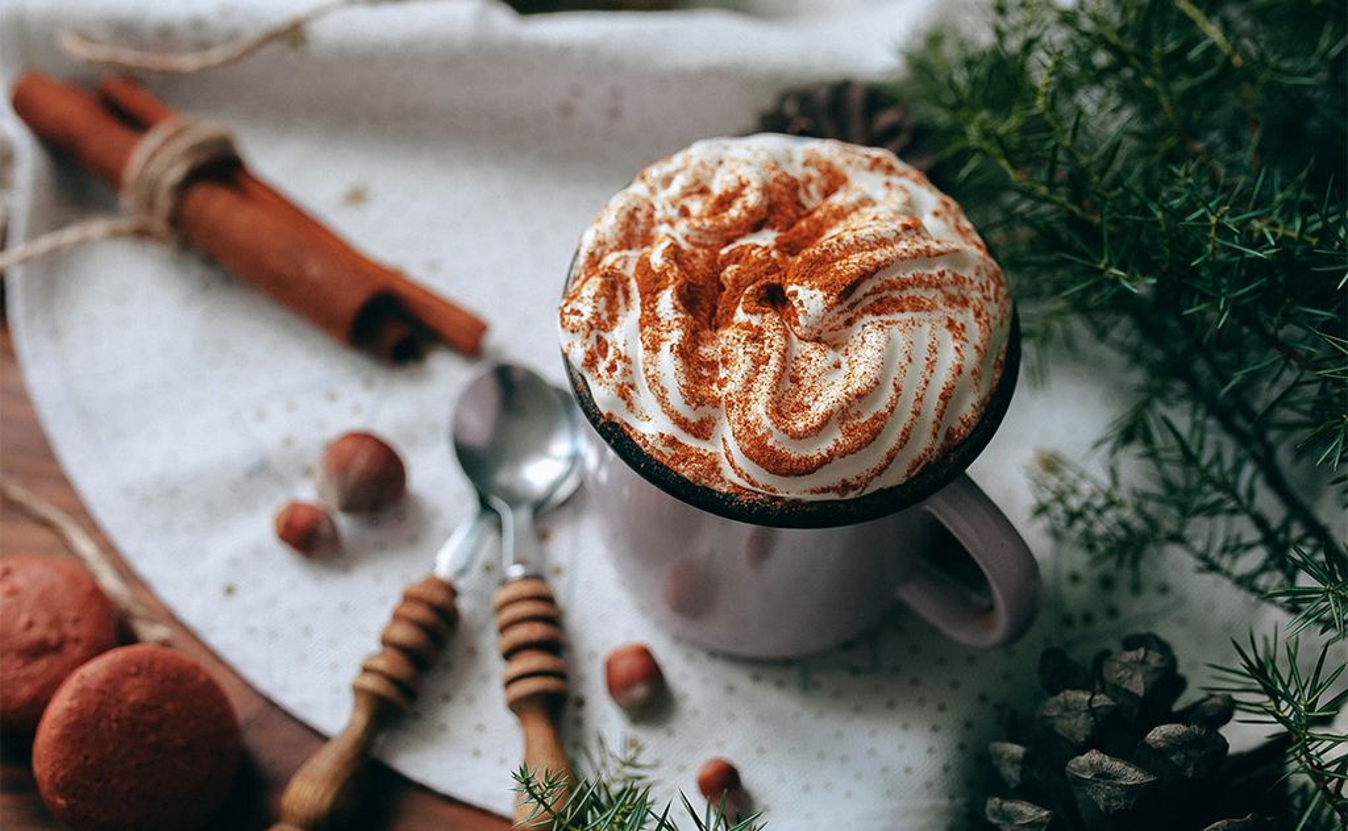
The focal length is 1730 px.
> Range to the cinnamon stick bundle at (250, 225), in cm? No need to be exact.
37
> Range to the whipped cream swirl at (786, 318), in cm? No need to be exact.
28
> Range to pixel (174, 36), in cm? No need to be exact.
39
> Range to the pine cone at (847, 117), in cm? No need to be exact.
36
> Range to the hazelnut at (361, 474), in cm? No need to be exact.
34
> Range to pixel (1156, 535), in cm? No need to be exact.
33
